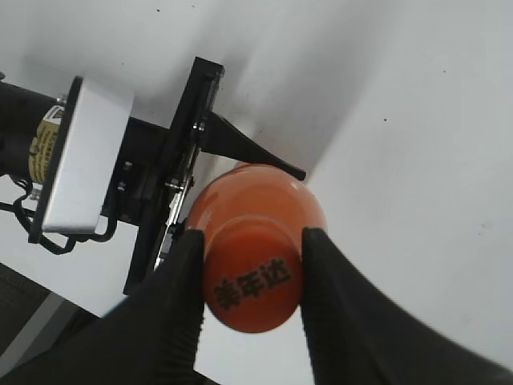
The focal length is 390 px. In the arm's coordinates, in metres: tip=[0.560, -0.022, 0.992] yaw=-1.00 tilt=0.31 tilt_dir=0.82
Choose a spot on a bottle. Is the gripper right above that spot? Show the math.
Bottle: at (260, 300)
Going straight down, the gripper lands at: (254, 260)
Gap right in the image ~ 0.002 m
Gap up in the image ~ -0.007 m
Image right, in the arm's axes = (cos(yaw), sin(yaw)) = (cos(-1.00), sin(-1.00)) = (0.540, -0.841)
Image up, in the arm's axes = (-sin(yaw), cos(yaw)) = (0.841, 0.540)
Move = gap right * image right + gap up * image up = 0.002 * (0.540, -0.841) + (-0.007) * (0.841, 0.540) = (-0.005, -0.005) m
Goal = tip + move = (0.560, -0.022) + (-0.005, -0.005) = (0.555, -0.027) m
Length of the move = sqrt((-0.005)**2 + (-0.005)**2) = 0.007 m
Lined up (within 0.02 m)? 0.007 < 0.02, so yes
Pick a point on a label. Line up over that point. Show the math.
Label: at (42, 147)
Going straight down, the gripper lands at: (254, 260)
Gap right in the image ~ -0.129 m
Gap up in the image ~ 0.030 m
Image right, in the arm's axes = (cos(yaw), sin(yaw)) = (cos(-1.00), sin(-1.00)) = (0.540, -0.841)
Image up, in the arm's axes = (-sin(yaw), cos(yaw)) = (0.841, 0.540)
Move = gap right * image right + gap up * image up = -0.129 * (0.540, -0.841) + 0.030 * (0.841, 0.540) = (-0.044, 0.125) m
Goal = tip + move = (0.560, -0.022) + (-0.044, 0.125) = (0.516, 0.103) m
Length of the move = sqrt((-0.044)**2 + 0.125**2) = 0.133 m
Lined up before the move (within 0.02 m)? 0.133 >= 0.02, so no
